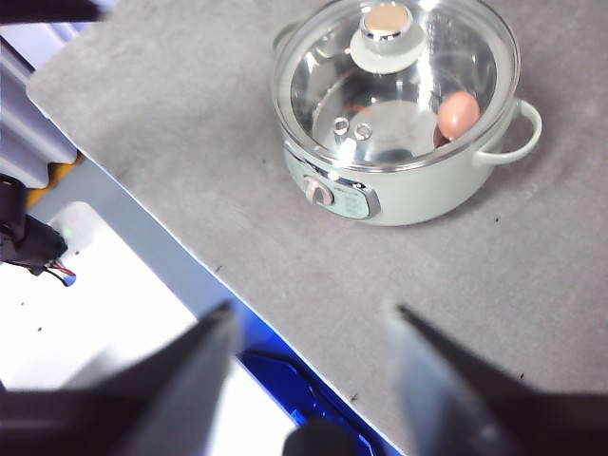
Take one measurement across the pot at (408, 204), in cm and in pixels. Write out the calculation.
Physical size ~ 24.4 cm
Edges: (275, 113), (538, 113)
Size in the image = 538 - 275 = 263 px
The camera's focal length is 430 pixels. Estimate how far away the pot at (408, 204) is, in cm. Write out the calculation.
Distance from the camera = focal length * physical size / size in the image = 430 * 24.4 / 263 = 39.9 cm
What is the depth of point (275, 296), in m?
0.493
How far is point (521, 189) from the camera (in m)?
0.486
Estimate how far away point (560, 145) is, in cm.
49.8
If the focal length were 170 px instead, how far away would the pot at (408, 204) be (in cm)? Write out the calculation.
Distance from the camera = focal length * physical size / size in the image = 170 * 24.4 / 263 = 15.8 cm
